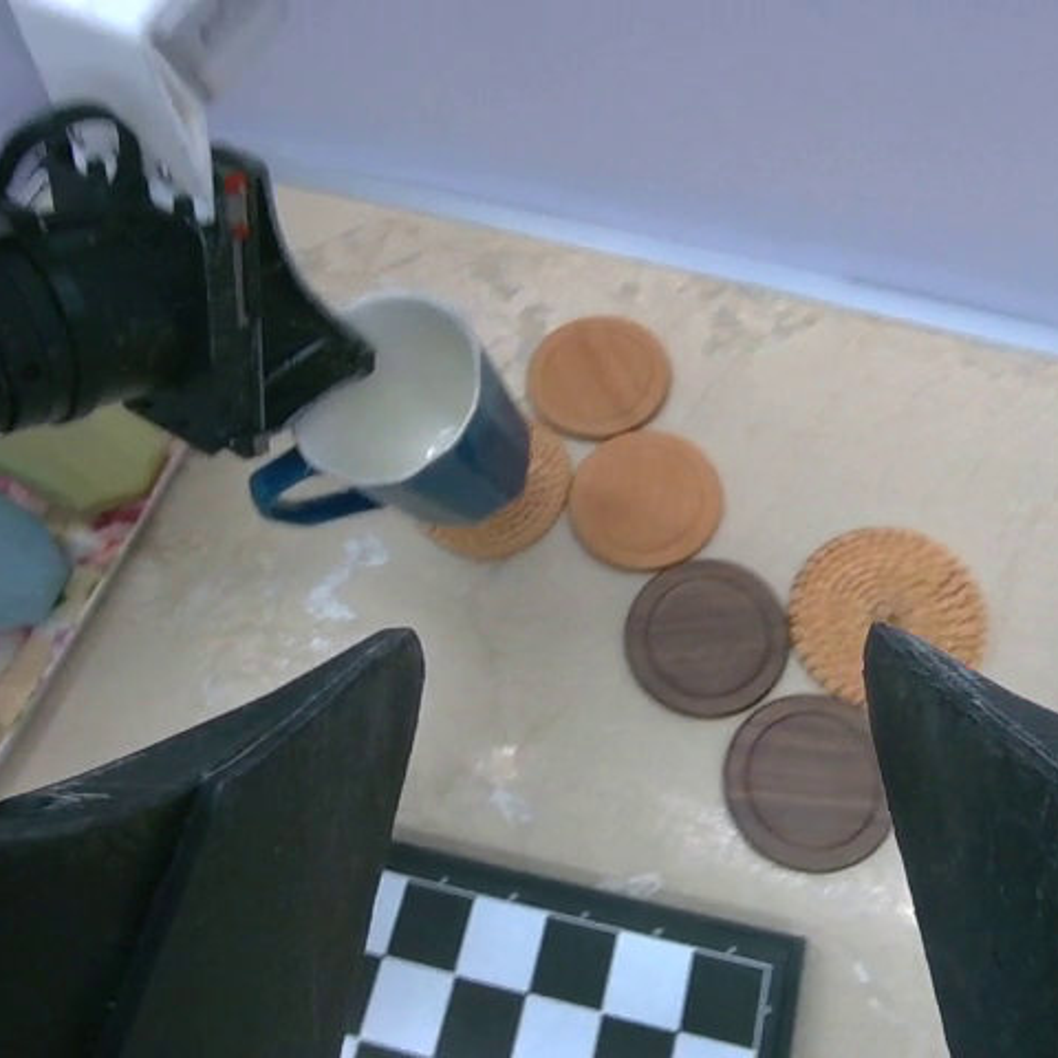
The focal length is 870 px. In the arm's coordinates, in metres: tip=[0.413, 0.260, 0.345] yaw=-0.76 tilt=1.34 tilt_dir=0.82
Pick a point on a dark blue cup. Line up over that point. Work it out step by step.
Dark blue cup: at (461, 472)
Spot straight below the gripper: (684, 861)
Offset right in the picture ~ -0.086 m
Offset up in the picture ~ 0.137 m
Picture right, in the arm's axes = (cos(yaw), sin(yaw)) = (cos(-0.76), sin(-0.76)) = (0.725, -0.689)
Picture up, in the arm's axes = (-sin(yaw), cos(yaw)) = (0.689, 0.725)
Move = offset right * picture right + offset up * picture up = -0.086 * (0.725, -0.689) + 0.137 * (0.689, 0.725) = (0.032, 0.159) m
Goal = tip + move = (0.413, 0.260) + (0.032, 0.159) = (0.445, 0.419) m
Length of the move = sqrt(0.032**2 + 0.159**2) = 0.162 m
Lined up before moving (within 0.02 m)? 0.162 >= 0.02, so no
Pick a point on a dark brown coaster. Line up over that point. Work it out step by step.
Dark brown coaster: at (706, 627)
Spot straight below the gripper: (684, 861)
Offset right in the picture ~ 0.015 m
Offset up in the picture ~ 0.121 m
Picture right, in the arm's axes = (cos(yaw), sin(yaw)) = (cos(-0.76), sin(-0.76)) = (0.725, -0.689)
Picture up, in the arm's axes = (-sin(yaw), cos(yaw)) = (0.689, 0.725)
Move = offset right * picture right + offset up * picture up = 0.015 * (0.725, -0.689) + 0.121 * (0.689, 0.725) = (0.094, 0.077) m
Goal = tip + move = (0.413, 0.260) + (0.094, 0.077) = (0.507, 0.337) m
Length of the move = sqrt(0.094**2 + 0.077**2) = 0.122 m
Lined up before moving (within 0.02 m)? 0.122 >= 0.02, so no
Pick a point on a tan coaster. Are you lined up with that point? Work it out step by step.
Tan coaster: at (898, 578)
Spot straight below the gripper: (684, 861)
Offset right in the picture ~ 0.123 m
Offset up in the picture ~ 0.148 m
Picture right, in the arm's axes = (cos(yaw), sin(yaw)) = (cos(-0.76), sin(-0.76)) = (0.725, -0.689)
Picture up, in the arm's axes = (-sin(yaw), cos(yaw)) = (0.689, 0.725)
Move = offset right * picture right + offset up * picture up = 0.123 * (0.725, -0.689) + 0.148 * (0.689, 0.725) = (0.191, 0.023) m
Goal = tip + move = (0.413, 0.260) + (0.191, 0.023) = (0.604, 0.283) m
Length of the move = sqrt(0.191**2 + 0.023**2) = 0.192 m
Lined up (within 0.02 m)? 0.192 >= 0.02, so no
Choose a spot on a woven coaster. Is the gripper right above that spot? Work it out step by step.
Woven coaster: at (505, 534)
Spot straight below the gripper: (684, 861)
Offset right in the picture ~ -0.100 m
Offset up in the picture ~ 0.179 m
Picture right, in the arm's axes = (cos(yaw), sin(yaw)) = (cos(-0.76), sin(-0.76)) = (0.725, -0.689)
Picture up, in the arm's axes = (-sin(yaw), cos(yaw)) = (0.689, 0.725)
Move = offset right * picture right + offset up * picture up = -0.100 * (0.725, -0.689) + 0.179 * (0.689, 0.725) = (0.051, 0.199) m
Goal = tip + move = (0.413, 0.260) + (0.051, 0.199) = (0.464, 0.459) m
Length of the move = sqrt(0.051**2 + 0.199**2) = 0.205 m
Lined up (within 0.02 m)? 0.205 >= 0.02, so no
